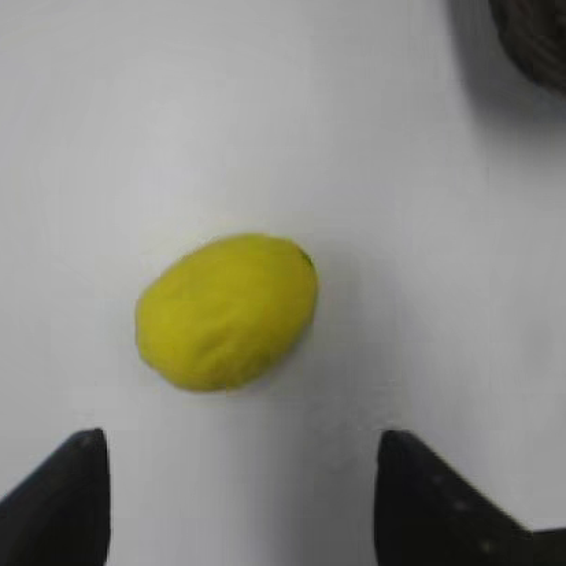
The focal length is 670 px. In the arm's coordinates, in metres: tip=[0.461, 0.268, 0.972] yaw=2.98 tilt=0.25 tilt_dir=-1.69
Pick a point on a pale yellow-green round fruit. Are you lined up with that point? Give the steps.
Pale yellow-green round fruit: pixel (226, 311)
Spot straight below the gripper: (241, 335)
Error right in the image: about -0.007 m
Error up in the image: about 0.010 m
Image right, in the arm's axes = (cos(yaw), sin(yaw)) = (cos(2.98), sin(2.98)) = (-0.987, 0.161)
Image up, in the arm's axes = (-sin(yaw), cos(yaw)) = (-0.161, -0.987)
Move = error right * image right + error up * image up = -0.007 * (-0.987, 0.161) + 0.010 * (-0.161, -0.987) = (0.005, -0.011) m
New position = tip + move = (0.461, 0.268) + (0.005, -0.011) = (0.466, 0.257) m
Distance to move = sqrt(0.005^2 + (-0.011)^2) = 0.012 m
Lined up (within 0.02 m)? 0.012 < 0.02, so yes
